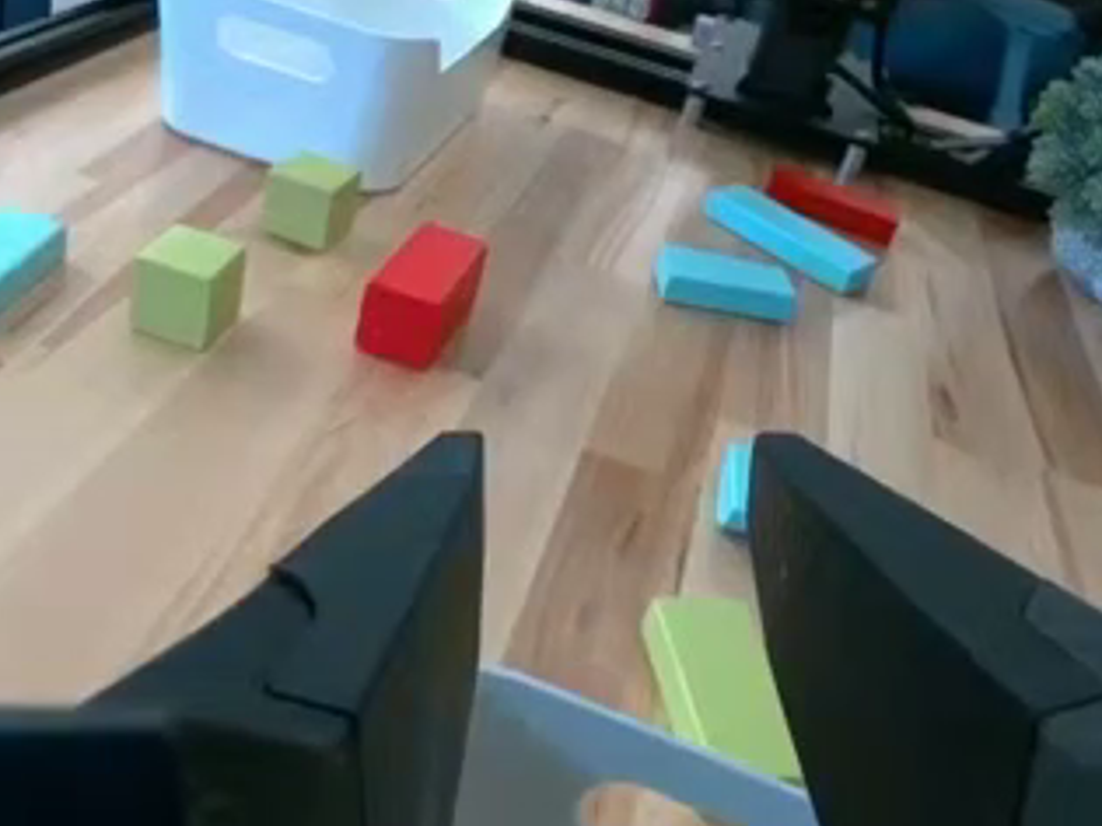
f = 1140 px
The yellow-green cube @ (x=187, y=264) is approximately three centimetres in width.
